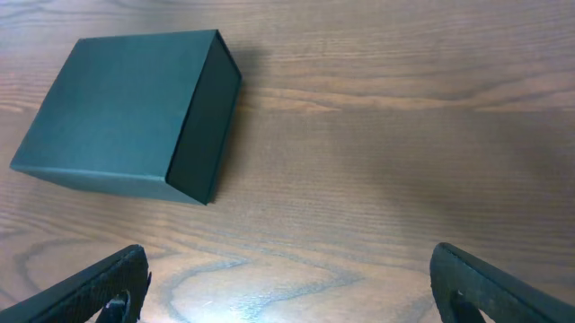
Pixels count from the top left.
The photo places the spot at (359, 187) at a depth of 12 inches.
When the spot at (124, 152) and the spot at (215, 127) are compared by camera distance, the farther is the spot at (215, 127).
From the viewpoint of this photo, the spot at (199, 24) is 18 inches away.
